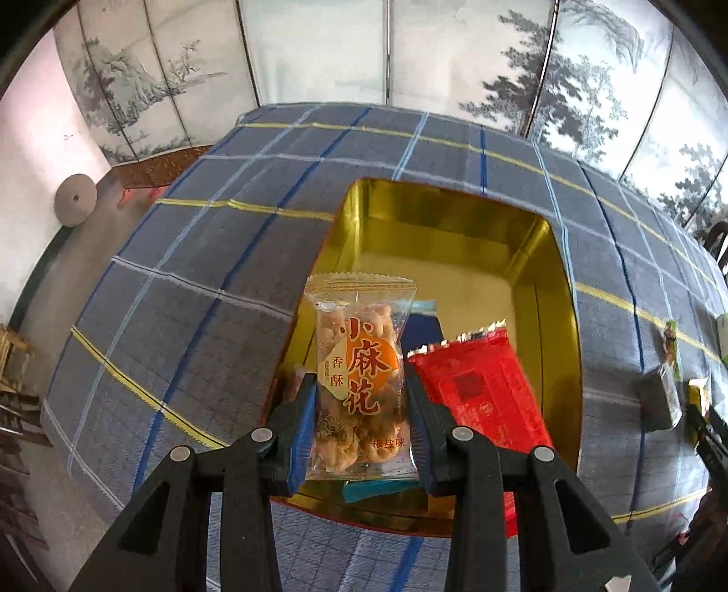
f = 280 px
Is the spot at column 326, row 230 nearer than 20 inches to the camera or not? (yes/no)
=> Yes.
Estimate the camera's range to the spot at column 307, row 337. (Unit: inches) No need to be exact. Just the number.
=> 7
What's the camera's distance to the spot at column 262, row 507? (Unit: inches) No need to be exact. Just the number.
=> 2
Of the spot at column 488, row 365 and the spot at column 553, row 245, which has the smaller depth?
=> spot at column 488, row 365
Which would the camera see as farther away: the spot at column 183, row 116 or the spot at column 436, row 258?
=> spot at column 183, row 116
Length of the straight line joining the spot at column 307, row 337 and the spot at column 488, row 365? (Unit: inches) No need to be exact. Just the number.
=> 4
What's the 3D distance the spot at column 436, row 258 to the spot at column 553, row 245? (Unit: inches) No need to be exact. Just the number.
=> 4
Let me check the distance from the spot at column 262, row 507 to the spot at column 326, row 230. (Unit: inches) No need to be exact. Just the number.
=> 9
